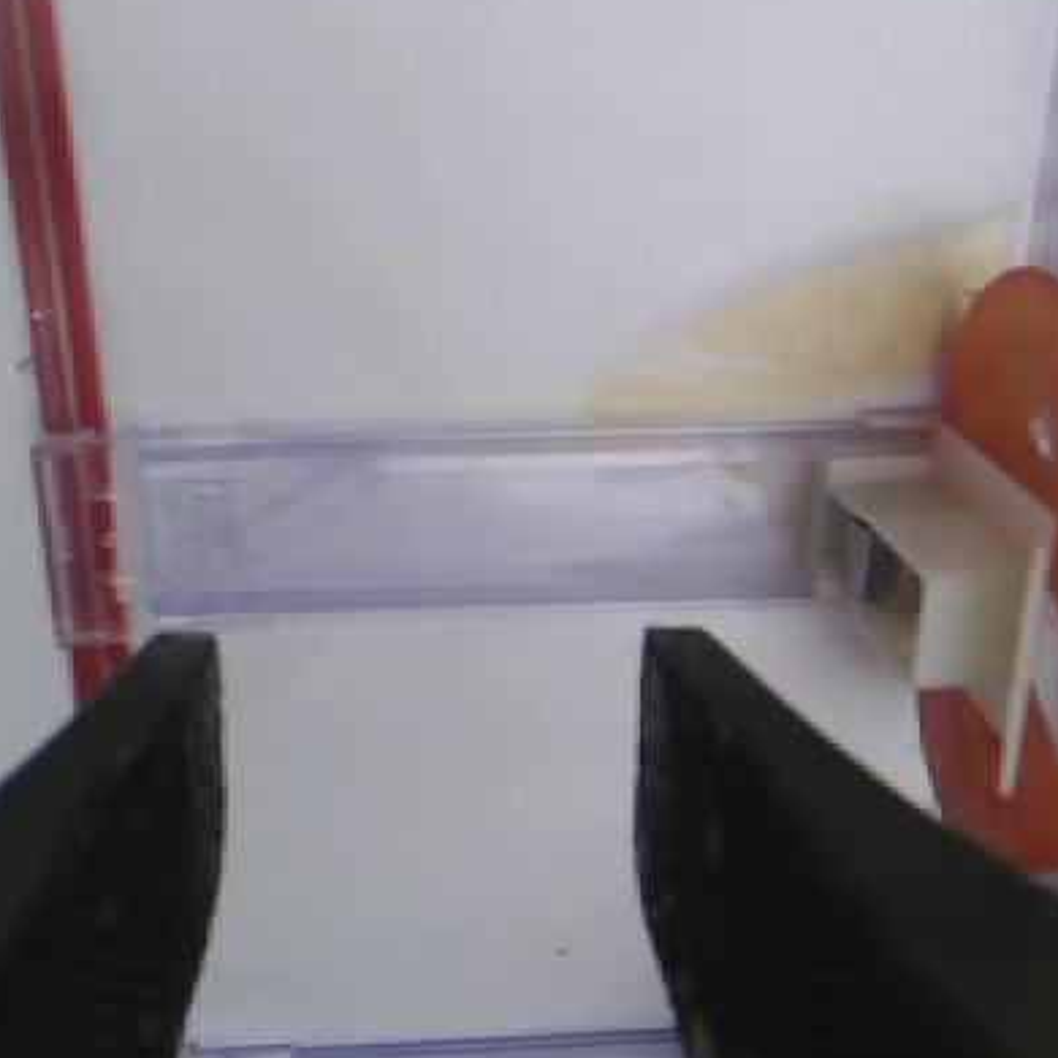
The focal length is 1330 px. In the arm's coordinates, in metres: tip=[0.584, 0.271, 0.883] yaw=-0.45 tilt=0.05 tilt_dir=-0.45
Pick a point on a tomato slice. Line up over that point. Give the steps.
Tomato slice: pixel (1037, 381)
Where the gripper would land: (387, 347)
Offset right in the image ≈ 0.092 m
Offset up in the image ≈ 0.005 m, ignoring height (the point only appears below the landing spot because of the viewpoint)
Image right, in the arm's axes = (cos(yaw), sin(yaw)) = (cos(-0.45), sin(-0.45)) = (0.900, -0.435)
Image up, in the arm's axes = (-sin(yaw), cos(yaw)) = (0.435, 0.900)
Move = offset right × image right + offset up × image up = 0.092 × (0.900, -0.435) + 0.005 × (0.435, 0.900) = (0.085, -0.036) m
New position = tip + move = (0.584, 0.271) + (0.085, -0.036) = (0.669, 0.235) m
Length of the move = √(0.085² + (-0.036)²) = 0.092 m
Lined up before the move (within 0.02 m)? 0.092 ≥ 0.02, so no
